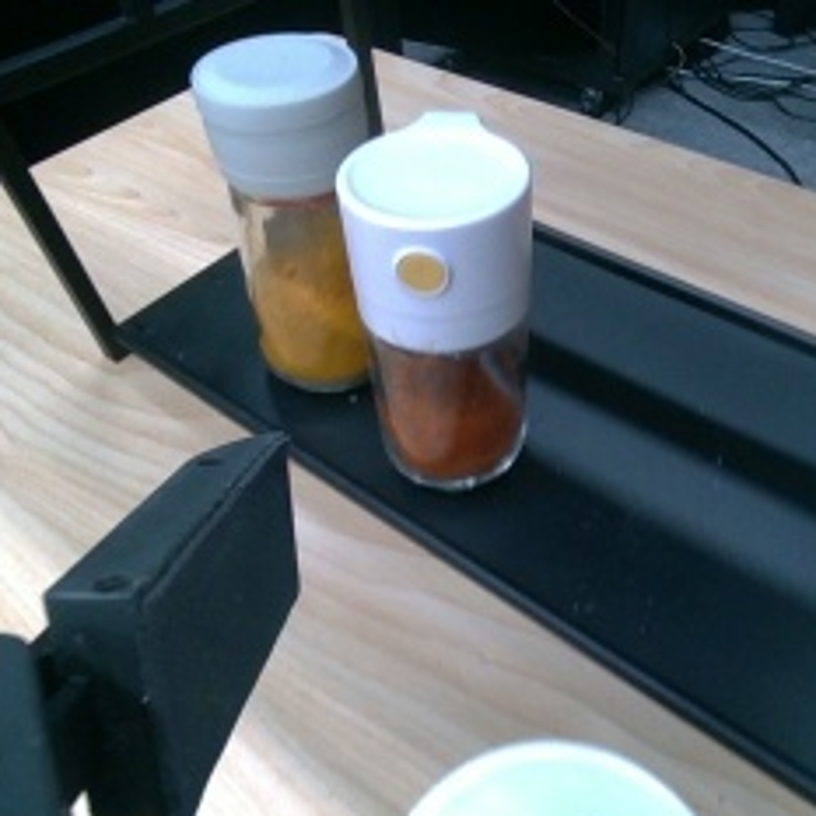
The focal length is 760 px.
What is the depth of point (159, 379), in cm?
37.3
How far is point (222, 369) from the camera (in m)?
0.358
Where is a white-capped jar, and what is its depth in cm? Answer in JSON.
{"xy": [432, 183], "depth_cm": 22.7}
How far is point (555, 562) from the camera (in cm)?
28.9
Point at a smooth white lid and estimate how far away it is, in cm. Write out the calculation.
Location: (278, 92)
Edges: (208, 131), (363, 100)
Size in the image = √((363 − 208)² + (131 − 100)²) = 158 px
Actual size ≈ 5.3 cm
Depth = focal length × actual size / size in the image = 760 × 5.3 / 158 = 25.5 cm
